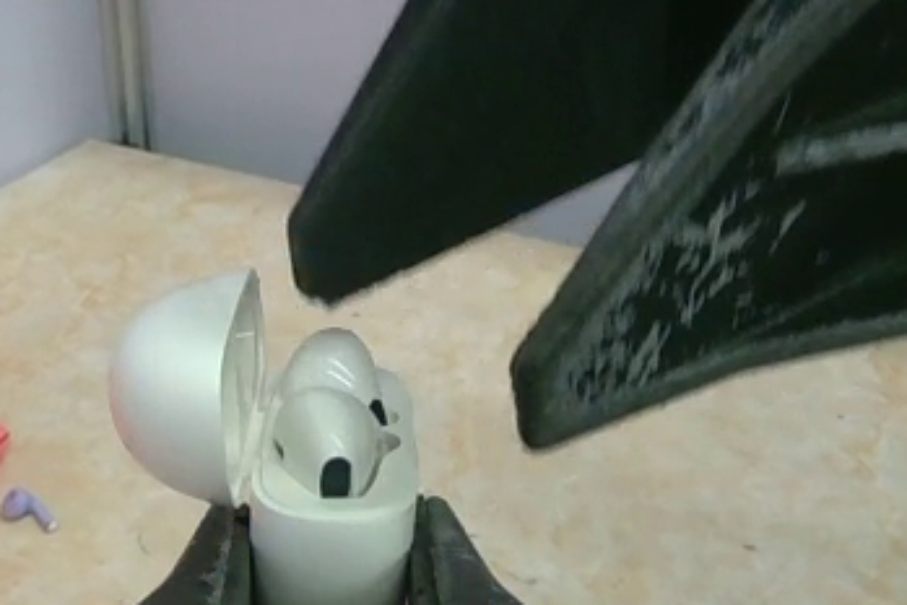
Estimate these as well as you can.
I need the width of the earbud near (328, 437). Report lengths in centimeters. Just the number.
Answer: 1.3
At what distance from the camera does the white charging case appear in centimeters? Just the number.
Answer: 11.5
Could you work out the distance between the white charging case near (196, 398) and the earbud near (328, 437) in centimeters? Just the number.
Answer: 1.7
